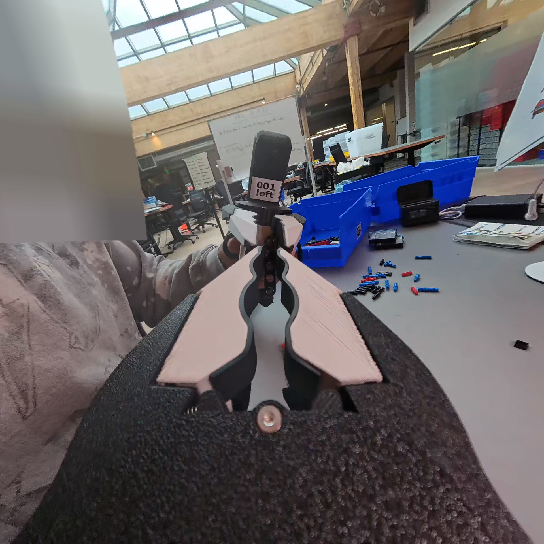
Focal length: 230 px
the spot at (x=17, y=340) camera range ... 6.5 inches
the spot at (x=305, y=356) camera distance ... 2.8 inches
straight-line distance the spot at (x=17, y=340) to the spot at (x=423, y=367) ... 9.8 inches
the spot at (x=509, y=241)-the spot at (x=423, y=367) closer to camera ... The spot at (x=423, y=367)
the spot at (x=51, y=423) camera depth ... 6.4 inches
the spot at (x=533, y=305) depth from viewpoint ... 9.7 inches
